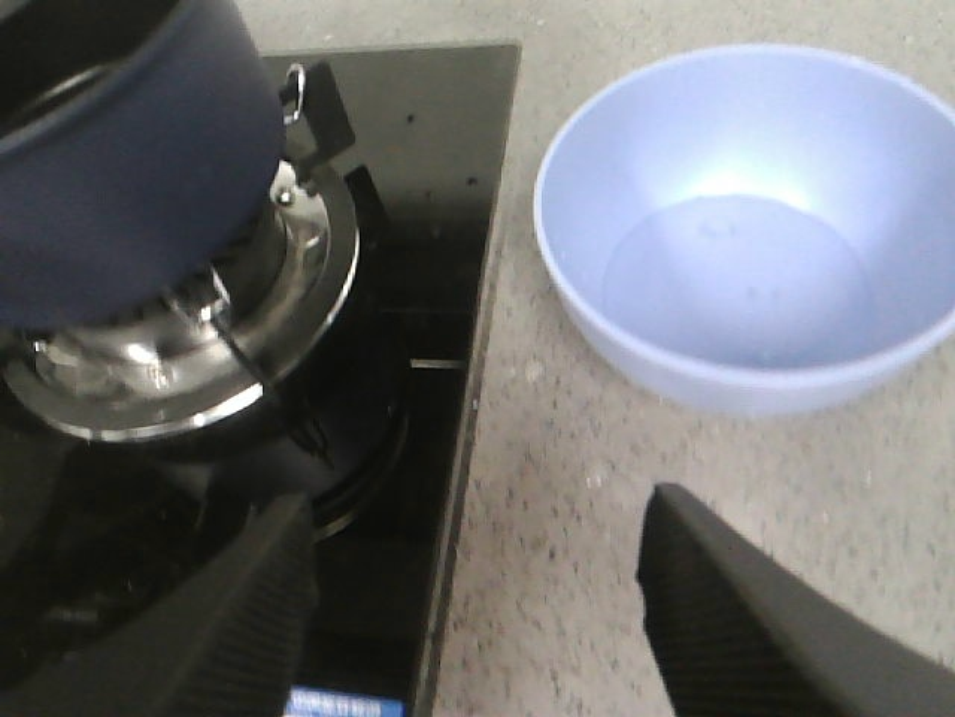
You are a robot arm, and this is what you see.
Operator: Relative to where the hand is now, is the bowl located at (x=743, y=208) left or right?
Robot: With respect to the fingers, the bowl located at (x=743, y=208) is located on the right.
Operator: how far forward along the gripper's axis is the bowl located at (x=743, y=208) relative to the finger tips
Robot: Along the tool axis, the bowl located at (x=743, y=208) sits beyond the tool tip by 224 mm.
